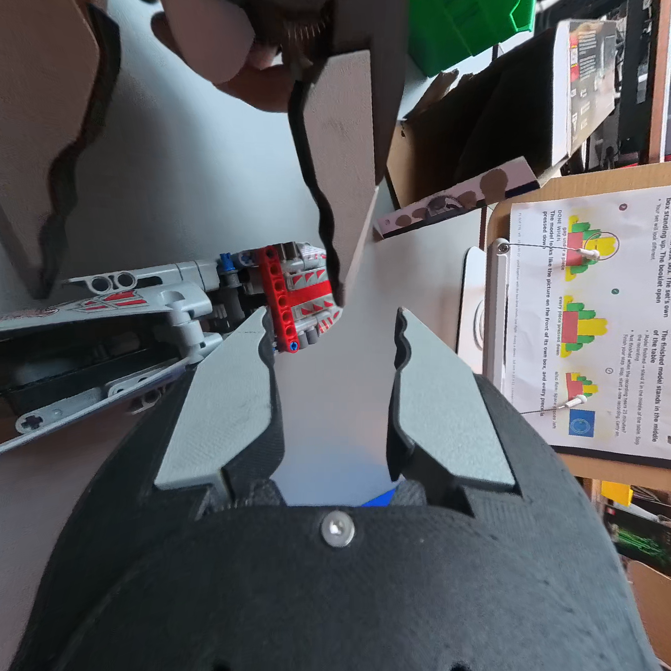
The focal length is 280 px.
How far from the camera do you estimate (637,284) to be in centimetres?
29.6

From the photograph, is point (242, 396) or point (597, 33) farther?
point (597, 33)

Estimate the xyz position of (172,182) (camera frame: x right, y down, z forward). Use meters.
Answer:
(-0.099, -0.093, 0.171)

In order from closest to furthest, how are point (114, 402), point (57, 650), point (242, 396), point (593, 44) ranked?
point (57, 650) → point (242, 396) → point (114, 402) → point (593, 44)

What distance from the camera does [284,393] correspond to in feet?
0.759

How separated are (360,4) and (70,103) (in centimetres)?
8.3

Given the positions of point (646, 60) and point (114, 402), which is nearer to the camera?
point (114, 402)

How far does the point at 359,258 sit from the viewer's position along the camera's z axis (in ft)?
0.446

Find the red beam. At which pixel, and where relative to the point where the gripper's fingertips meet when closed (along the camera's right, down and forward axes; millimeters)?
[279, 297], offset (-28, -5, -9)

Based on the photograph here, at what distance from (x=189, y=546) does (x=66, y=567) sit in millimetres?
22

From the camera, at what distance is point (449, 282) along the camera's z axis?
1.300ft

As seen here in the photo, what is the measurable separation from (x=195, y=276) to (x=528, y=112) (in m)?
0.296

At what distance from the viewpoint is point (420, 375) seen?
9.0cm

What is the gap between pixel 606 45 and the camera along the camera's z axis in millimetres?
303

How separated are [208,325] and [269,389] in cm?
7.6

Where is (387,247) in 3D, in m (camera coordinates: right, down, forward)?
(0.056, -0.095, 0.306)

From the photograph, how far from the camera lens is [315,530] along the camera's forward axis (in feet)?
0.163

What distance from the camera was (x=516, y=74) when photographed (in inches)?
9.27
